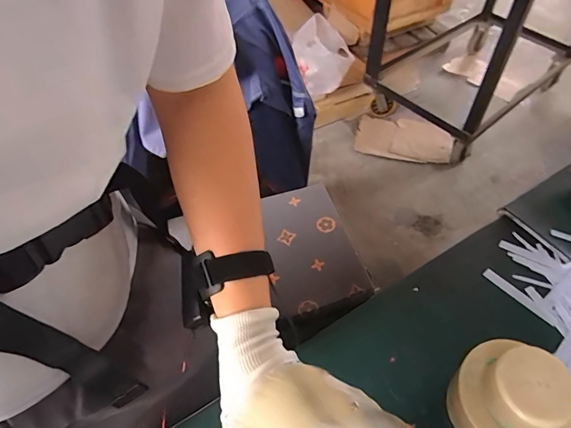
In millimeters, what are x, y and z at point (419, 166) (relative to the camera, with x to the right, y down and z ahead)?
(646, -222, 1815)

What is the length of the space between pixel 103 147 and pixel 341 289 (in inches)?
25.76

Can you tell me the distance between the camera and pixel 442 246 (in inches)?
66.22

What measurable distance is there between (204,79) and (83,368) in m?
0.241

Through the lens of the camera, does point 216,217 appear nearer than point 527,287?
Yes

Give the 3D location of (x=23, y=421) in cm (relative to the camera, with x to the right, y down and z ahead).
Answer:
(-19.8, 16.0, 30.4)

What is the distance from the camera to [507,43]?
141.4 centimetres

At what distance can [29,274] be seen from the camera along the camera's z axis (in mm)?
269

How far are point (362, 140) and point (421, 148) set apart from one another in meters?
0.306

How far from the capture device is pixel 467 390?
1.151 feet

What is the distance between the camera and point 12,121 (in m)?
0.186

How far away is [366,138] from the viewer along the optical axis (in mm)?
1990

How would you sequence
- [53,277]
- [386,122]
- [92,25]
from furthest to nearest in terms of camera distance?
[386,122] > [53,277] > [92,25]

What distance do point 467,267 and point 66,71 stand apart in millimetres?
524

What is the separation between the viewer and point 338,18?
234.8 cm

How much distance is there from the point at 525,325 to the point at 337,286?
16.27 inches

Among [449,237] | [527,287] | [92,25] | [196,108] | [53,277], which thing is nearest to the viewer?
[92,25]

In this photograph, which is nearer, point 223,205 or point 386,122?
point 223,205

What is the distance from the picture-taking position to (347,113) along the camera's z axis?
2.090m

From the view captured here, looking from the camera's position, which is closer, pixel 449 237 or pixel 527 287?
pixel 527 287

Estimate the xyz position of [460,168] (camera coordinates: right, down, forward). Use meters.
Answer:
(0.870, -0.221, 1.855)

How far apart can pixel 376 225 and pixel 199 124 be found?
4.479ft

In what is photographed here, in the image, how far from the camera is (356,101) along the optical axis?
82.06 inches
